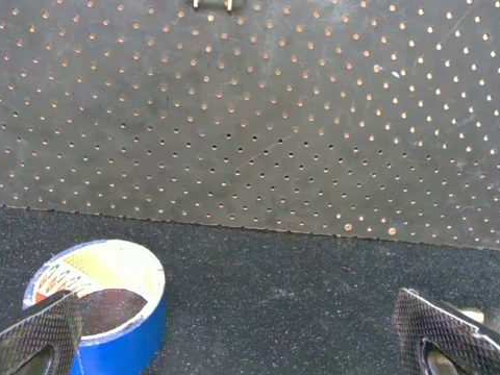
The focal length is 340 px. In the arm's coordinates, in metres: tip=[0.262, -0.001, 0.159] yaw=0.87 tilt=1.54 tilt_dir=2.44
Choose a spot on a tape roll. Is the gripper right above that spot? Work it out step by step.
Tape roll: at (101, 297)
Spot straight below the gripper: below the picture
Gap right in the picture ≈ -0.099 m
Gap up in the picture ≈ 0.126 m
Picture right, in the arm's axes = (cos(yaw), sin(yaw)) = (cos(0.87), sin(0.87)) = (0.645, 0.764)
Picture up, in the arm's axes = (-sin(yaw), cos(yaw)) = (-0.764, 0.645)
Move = gap right × picture right + gap up × picture up = -0.099 × (0.645, 0.764) + 0.126 × (-0.764, 0.645) = (-0.160, 0.006) m
Target = tip + move = (0.262, -0.001) + (-0.160, 0.006) = (0.102, 0.005) m
Distance to move = √((-0.160)² + 0.006²) = 0.160 m
Lined up (within 0.02 m)? 0.160 ≥ 0.02, so no
